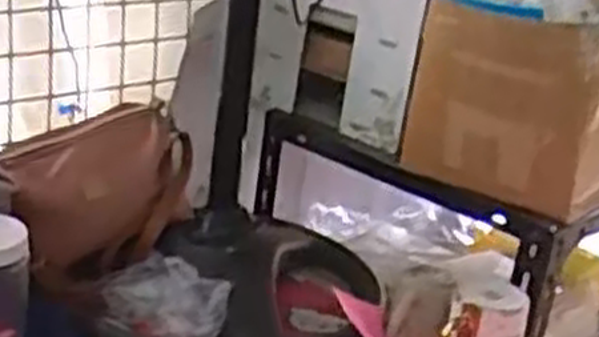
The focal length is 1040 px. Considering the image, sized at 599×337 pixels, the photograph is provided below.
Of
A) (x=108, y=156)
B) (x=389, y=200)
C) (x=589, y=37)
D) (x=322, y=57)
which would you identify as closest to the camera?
(x=589, y=37)

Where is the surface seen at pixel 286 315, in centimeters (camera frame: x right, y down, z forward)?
(-1.5, 17.7, 125.0)

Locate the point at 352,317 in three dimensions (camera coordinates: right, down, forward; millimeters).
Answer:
(58, 166, 1154)

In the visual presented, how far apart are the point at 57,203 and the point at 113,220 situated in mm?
66

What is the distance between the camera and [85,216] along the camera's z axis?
1.17 meters

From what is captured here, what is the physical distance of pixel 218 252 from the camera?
3.966 ft

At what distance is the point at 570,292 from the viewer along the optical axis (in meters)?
1.41

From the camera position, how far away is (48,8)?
1.24 m

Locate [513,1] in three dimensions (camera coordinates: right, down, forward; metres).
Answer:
(0.229, -0.179, 1.139)

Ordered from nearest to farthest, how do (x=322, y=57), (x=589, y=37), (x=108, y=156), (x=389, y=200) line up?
(x=589, y=37)
(x=108, y=156)
(x=322, y=57)
(x=389, y=200)

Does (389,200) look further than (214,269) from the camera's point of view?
Yes

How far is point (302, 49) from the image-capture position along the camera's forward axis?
4.523 ft

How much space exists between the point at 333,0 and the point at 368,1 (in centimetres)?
4.7

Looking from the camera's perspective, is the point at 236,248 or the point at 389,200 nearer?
the point at 236,248

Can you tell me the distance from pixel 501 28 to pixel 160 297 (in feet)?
1.54

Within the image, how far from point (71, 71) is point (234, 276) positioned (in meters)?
0.33

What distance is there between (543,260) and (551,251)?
0.045ft

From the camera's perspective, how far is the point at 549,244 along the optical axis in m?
1.15

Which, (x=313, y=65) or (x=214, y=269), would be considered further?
(x=313, y=65)

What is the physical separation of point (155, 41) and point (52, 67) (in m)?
0.15

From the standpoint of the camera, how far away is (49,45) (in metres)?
1.25

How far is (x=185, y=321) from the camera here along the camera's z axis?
3.710 ft

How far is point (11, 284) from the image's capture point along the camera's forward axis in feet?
3.22
